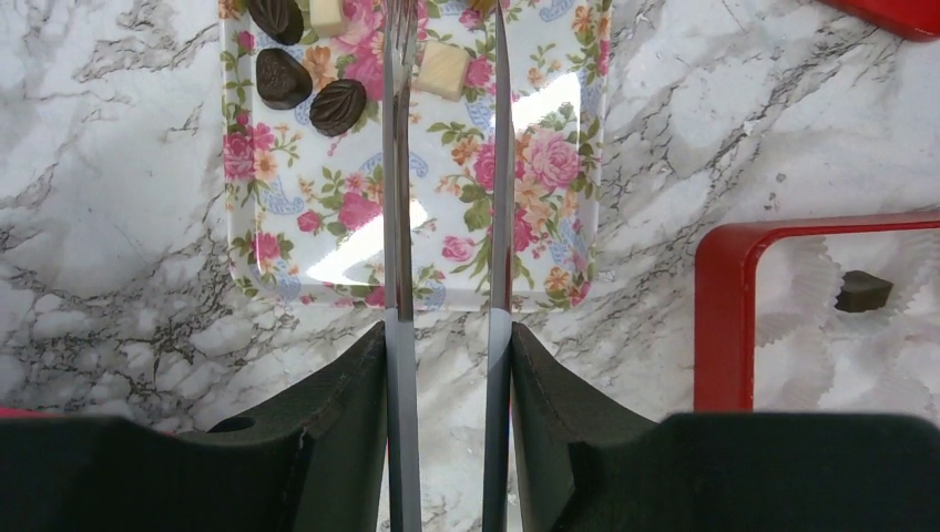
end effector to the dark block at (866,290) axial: 8.4 centimeters.
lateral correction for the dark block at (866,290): Right.
